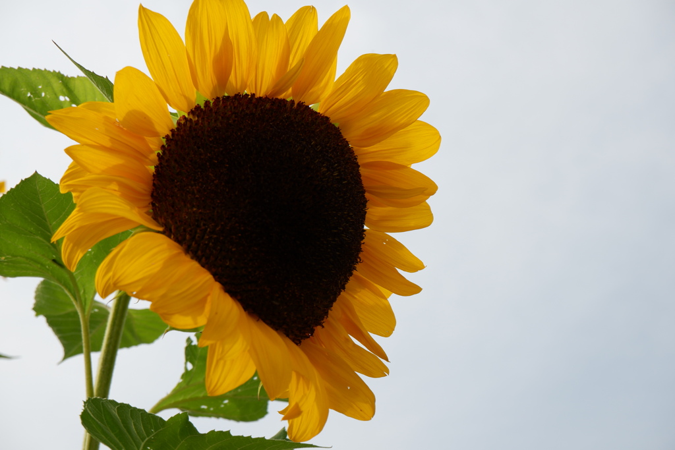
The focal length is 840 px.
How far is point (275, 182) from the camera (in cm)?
39.6
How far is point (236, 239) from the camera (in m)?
0.38
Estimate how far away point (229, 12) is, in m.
0.41
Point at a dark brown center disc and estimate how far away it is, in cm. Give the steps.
Location: (265, 205)
Edge pixels: (204, 105), (328, 311)
Size in the image = √((328 − 204)² + (311 − 105)²) = 240 px
Real size ≈ 11.5 cm
Depth = focal length × real size / size in the image = 840 × 11.5 / 240 = 40.2 cm
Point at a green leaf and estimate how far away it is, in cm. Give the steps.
Location: (97, 320)
Edge pixels: (33, 308), (160, 335)
Size in the image = √((160 − 33)² + (335 − 308)²) = 130 px
Real size ≈ 9.0 cm
Depth = focal length × real size / size in the image = 840 × 9.0 / 130 = 58.2 cm
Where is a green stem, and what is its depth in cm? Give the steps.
Location: (111, 344)
Edge pixels: (101, 396), (123, 292)
Size in the image = √((123 − 101)² + (396 − 292)²) = 106 px
Real size ≈ 5.6 cm
Depth = focal length × real size / size in the image = 840 × 5.6 / 106 = 44.4 cm
